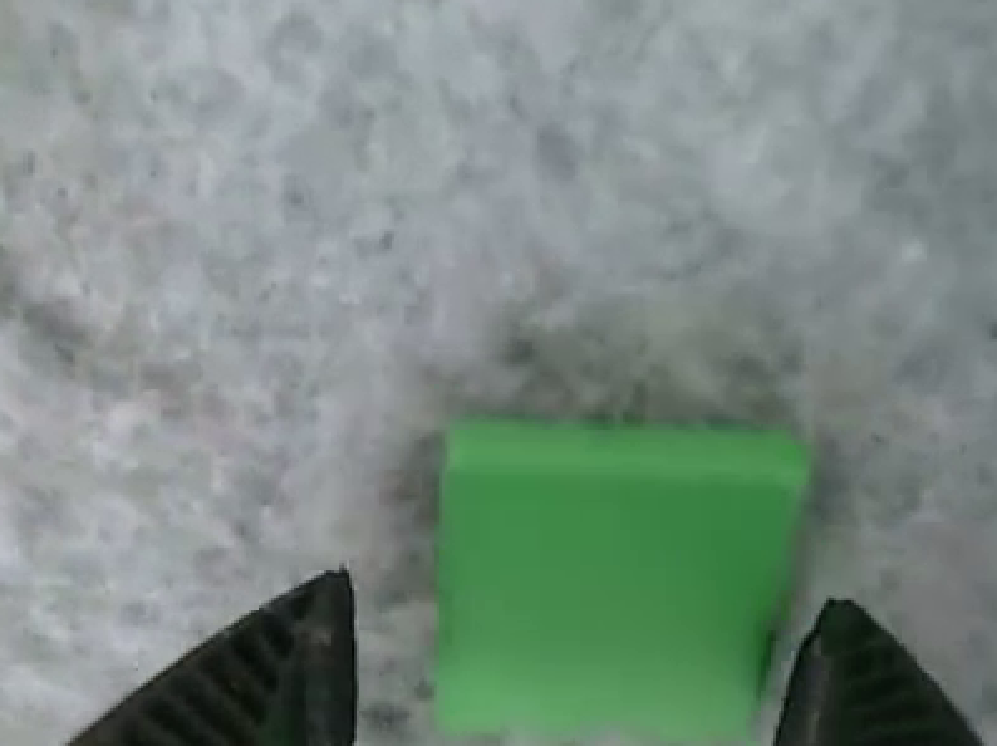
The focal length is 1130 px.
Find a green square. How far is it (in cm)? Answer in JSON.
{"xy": [616, 556], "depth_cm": 11.3}
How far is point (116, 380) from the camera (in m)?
0.115
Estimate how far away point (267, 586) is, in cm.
12.6
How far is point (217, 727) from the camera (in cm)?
9.8
